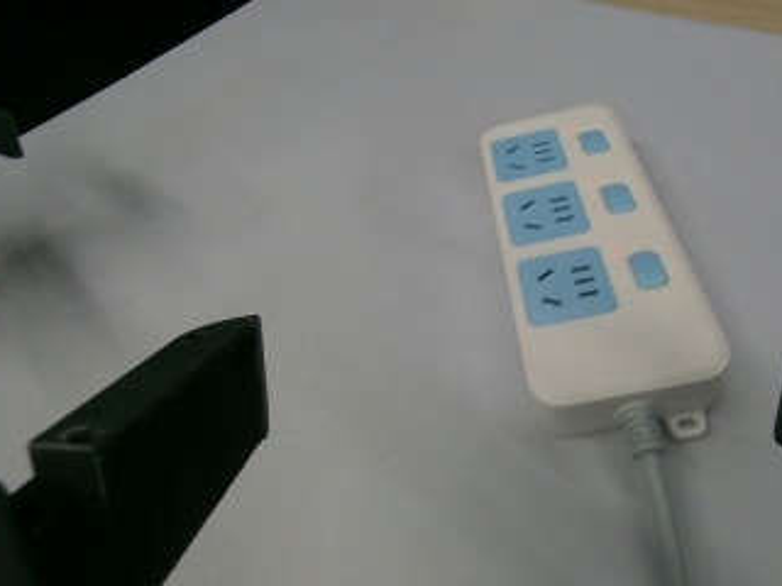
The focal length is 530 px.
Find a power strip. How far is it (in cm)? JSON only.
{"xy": [619, 333], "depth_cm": 19.2}
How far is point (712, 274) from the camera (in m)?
0.232
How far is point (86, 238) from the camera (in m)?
0.352
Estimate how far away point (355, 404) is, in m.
0.231
